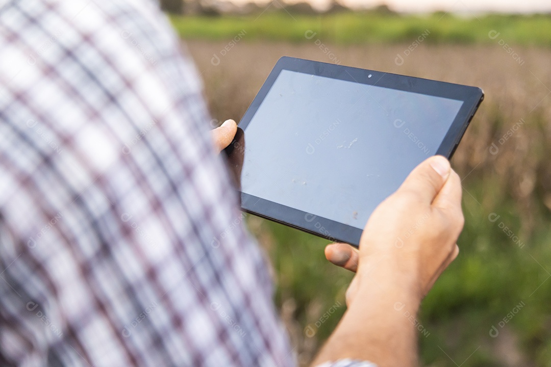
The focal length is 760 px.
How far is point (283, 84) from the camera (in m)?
0.73
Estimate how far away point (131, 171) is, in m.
0.40
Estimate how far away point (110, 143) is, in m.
0.40
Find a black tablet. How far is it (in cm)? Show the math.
Pixel: (340, 143)
Opposite edges: (234, 176), (481, 95)
Size in the image = √((481 − 234)² + (176 − 95)²) = 260 px
Actual size ≈ 23.0 cm
Depth = focal length × actual size / size in the image = 760 × 23.0 / 260 = 67.2 cm
